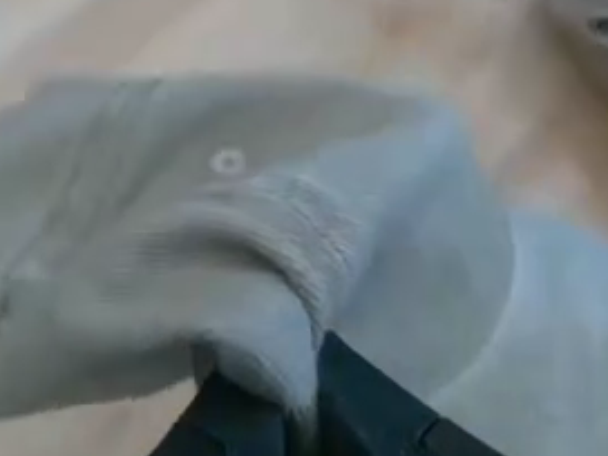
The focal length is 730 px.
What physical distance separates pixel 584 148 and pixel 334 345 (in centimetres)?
40.6

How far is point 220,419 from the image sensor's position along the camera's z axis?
75mm

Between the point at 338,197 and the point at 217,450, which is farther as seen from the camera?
the point at 338,197

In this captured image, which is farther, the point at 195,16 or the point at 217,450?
the point at 195,16

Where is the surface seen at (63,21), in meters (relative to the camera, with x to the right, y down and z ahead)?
(-0.140, -0.120, 0.405)

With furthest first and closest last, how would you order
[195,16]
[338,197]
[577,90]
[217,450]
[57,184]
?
[577,90] > [195,16] > [57,184] > [338,197] > [217,450]

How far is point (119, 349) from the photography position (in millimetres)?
105

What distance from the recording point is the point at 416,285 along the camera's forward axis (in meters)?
0.149

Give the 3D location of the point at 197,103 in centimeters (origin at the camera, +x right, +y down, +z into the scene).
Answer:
(-2.1, -2.4, 13.8)

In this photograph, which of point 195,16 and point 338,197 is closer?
point 338,197

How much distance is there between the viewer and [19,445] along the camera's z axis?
0.349m

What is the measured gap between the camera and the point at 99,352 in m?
0.108

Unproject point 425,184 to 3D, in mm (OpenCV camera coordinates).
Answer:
(23, -8, 144)

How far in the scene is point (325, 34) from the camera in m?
0.442

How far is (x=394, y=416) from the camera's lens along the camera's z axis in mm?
77

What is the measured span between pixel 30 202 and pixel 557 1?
0.410 metres

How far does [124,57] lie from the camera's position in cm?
40.9

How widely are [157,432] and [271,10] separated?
25.3 cm

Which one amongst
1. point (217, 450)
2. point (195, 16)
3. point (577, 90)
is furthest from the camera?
point (577, 90)

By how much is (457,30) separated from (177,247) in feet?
1.292

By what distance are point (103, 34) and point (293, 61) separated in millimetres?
113

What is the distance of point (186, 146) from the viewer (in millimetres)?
136
